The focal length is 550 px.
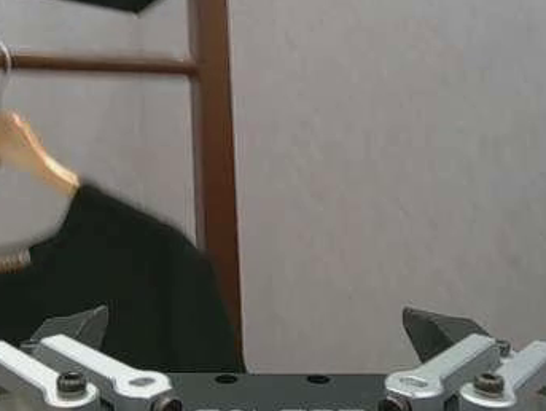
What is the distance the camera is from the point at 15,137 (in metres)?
0.512

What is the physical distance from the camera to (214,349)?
0.557 metres

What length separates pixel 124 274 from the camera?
554mm

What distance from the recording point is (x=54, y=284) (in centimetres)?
54.9
